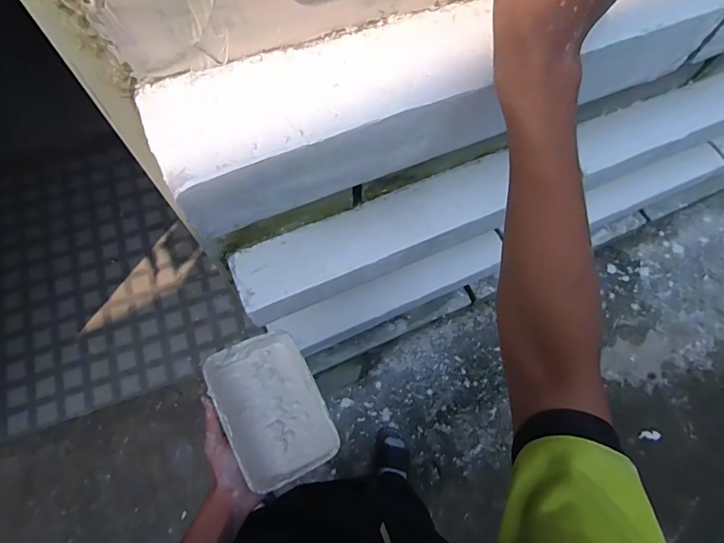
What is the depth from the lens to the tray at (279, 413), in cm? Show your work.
Edge pixels: (241, 341), (300, 476)
Actual size across the line of sight ≈ 17.8 cm
Size in pixels = sqrt((300 - 241)^2 + (476 - 341)^2) = 147 px
Focal length ≈ 410 px
Distance from the camera = focal length * actual size / size in pixels = 410 * 17.8 / 147 = 49.6 cm
